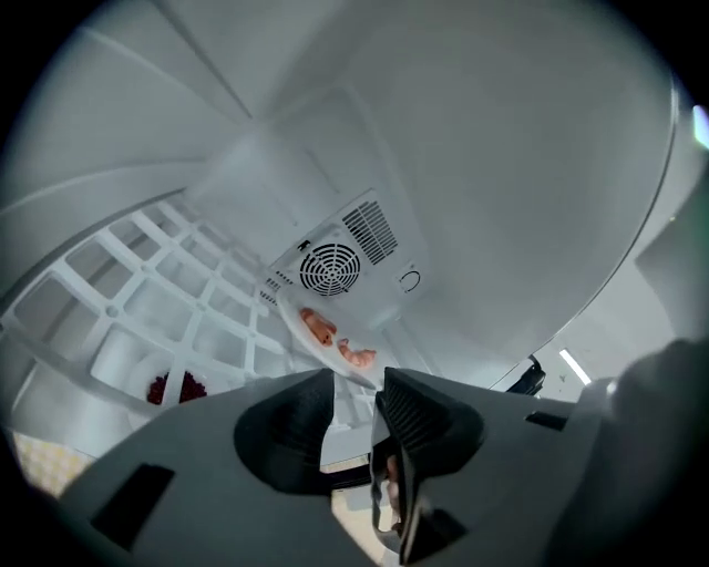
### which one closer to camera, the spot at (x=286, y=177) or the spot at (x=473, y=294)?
The spot at (x=286, y=177), by the look of it.

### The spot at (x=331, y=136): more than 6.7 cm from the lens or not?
Yes.

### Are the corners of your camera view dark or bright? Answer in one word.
Dark

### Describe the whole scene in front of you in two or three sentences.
I'm looking through a wide-angle lens into a white appliance interior, which looks like a fridge, with a vented panel and a round fan grille at the back. A white rack with rectangular openings is on the left, with something dark red beneath it, and a white dish holding orange-pink pieces is near the middle. My gripper's dark fingers are in the foreground.

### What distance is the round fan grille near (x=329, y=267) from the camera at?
It's 20.7 cm away.

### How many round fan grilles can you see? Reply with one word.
One

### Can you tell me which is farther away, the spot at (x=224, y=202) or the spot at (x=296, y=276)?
Farther: the spot at (x=296, y=276)

